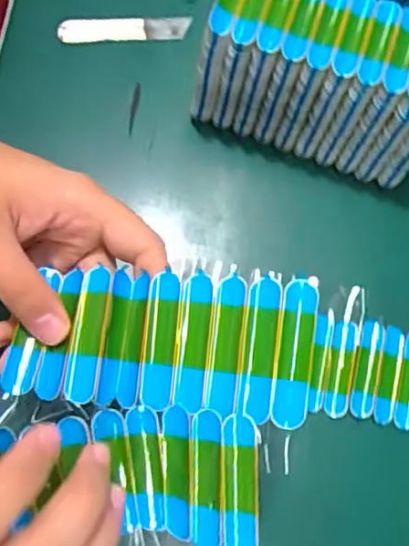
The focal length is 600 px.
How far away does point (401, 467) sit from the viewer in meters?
0.387

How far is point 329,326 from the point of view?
41.1 cm

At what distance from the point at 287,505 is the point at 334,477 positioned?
35 mm

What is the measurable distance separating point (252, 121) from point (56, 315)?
0.215 m

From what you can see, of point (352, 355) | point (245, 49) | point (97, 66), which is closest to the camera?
point (245, 49)

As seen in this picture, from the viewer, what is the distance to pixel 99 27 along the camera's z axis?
450 mm

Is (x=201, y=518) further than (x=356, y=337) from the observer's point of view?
No

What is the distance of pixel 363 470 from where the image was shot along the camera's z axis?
15.18 inches

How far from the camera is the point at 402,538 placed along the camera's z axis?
377 mm

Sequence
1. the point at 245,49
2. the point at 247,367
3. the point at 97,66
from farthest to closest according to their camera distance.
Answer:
the point at 97,66, the point at 245,49, the point at 247,367

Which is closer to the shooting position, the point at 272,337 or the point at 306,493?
the point at 272,337

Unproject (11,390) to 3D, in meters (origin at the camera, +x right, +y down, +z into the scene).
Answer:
(-0.089, 0.054, 0.273)

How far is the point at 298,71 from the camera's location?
365 mm

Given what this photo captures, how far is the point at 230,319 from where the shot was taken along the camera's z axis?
0.267 metres

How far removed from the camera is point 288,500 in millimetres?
378

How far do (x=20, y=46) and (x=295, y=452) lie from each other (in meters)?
0.349

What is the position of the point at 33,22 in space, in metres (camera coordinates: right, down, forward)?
(-0.126, -0.185, 0.444)

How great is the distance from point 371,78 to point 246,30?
7.9 cm

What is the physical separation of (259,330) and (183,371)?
3.9 cm

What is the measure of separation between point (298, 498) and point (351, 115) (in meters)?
0.243

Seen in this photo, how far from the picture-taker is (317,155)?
1.411 feet

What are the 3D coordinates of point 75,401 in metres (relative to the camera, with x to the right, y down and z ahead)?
(-0.058, 0.057, 0.266)
